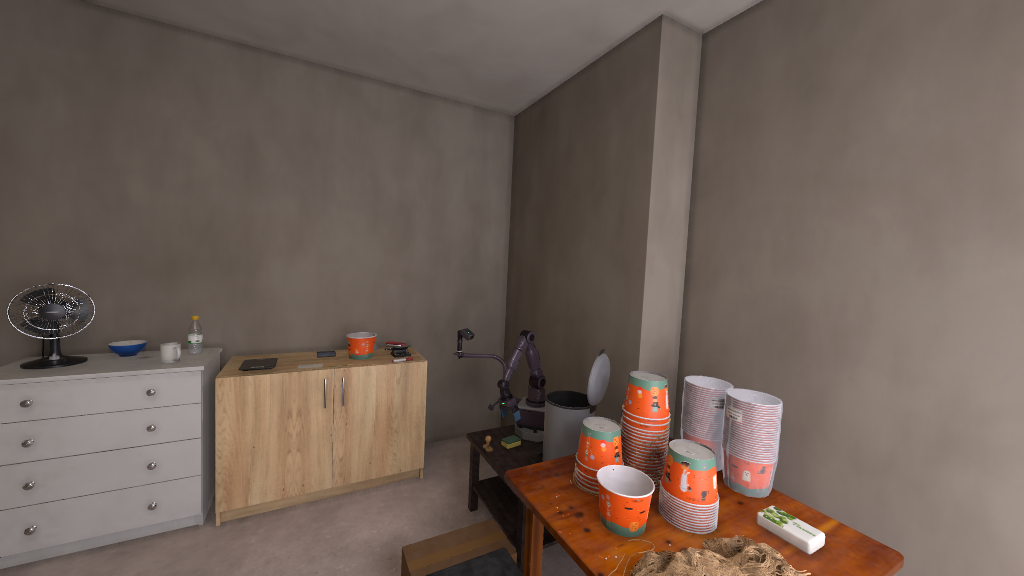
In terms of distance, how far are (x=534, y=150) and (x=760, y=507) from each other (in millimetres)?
2477

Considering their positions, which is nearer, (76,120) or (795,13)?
(795,13)

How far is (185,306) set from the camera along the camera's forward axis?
2193 millimetres

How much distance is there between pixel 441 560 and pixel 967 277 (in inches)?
80.90

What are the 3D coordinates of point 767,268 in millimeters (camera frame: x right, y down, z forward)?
(1140, -87, 1657)

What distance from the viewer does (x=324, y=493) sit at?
7.297 ft

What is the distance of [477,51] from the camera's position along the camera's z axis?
2198mm

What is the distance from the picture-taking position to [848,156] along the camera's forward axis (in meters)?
1.411

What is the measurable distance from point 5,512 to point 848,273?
11.925 ft

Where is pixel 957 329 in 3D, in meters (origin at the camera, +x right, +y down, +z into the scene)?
(1.402, 0.131, 1.168)

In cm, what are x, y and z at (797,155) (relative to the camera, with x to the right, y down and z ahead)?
(120.0, -55.7, 156.0)

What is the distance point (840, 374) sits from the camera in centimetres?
142.4

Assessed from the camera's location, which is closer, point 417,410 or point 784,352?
point 784,352

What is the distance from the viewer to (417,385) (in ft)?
7.873

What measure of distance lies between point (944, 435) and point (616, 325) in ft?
3.968

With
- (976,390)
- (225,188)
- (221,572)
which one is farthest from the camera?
(225,188)

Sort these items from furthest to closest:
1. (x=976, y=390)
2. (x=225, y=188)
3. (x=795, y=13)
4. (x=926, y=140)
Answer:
(x=225, y=188)
(x=795, y=13)
(x=926, y=140)
(x=976, y=390)

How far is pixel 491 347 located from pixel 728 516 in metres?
2.113

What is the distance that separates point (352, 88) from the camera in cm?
252.6

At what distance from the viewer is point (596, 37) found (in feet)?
6.608

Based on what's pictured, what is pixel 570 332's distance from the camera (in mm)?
2409

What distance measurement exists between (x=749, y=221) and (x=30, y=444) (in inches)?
131.93

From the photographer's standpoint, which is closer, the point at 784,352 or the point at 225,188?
the point at 784,352
